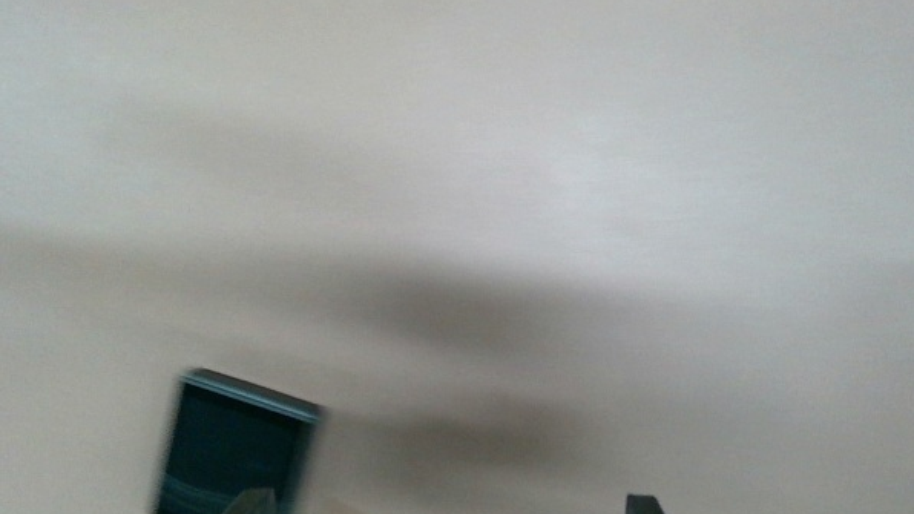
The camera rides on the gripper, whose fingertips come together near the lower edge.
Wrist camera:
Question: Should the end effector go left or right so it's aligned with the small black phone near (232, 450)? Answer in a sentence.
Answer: Measured against the claw, the small black phone near (232, 450) lies left.

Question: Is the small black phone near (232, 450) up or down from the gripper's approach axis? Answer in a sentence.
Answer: To aim directly at the small black phone near (232, 450), the end effector must shift, in its own frame, down.

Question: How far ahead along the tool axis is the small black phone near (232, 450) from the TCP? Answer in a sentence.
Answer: In the gripper's forward direction, the gap from the tips to the small black phone near (232, 450) measures 13.1 centimeters.

